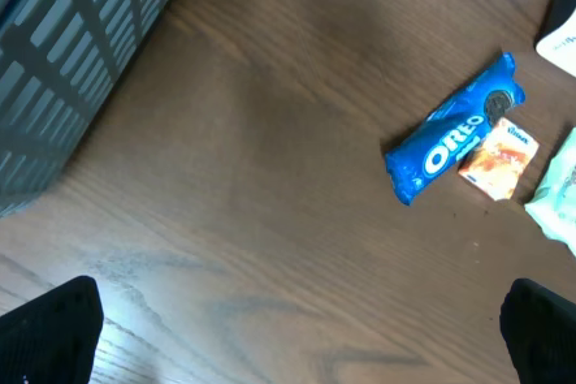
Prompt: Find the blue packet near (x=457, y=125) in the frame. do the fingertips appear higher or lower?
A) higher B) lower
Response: B)

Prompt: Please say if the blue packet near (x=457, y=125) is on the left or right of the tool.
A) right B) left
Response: A)

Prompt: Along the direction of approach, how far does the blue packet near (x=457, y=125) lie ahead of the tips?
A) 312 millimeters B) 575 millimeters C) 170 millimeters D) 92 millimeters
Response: A)

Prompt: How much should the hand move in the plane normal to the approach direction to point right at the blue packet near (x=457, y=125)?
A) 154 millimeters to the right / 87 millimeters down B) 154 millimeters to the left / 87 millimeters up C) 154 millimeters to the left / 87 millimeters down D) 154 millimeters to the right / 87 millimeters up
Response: A)

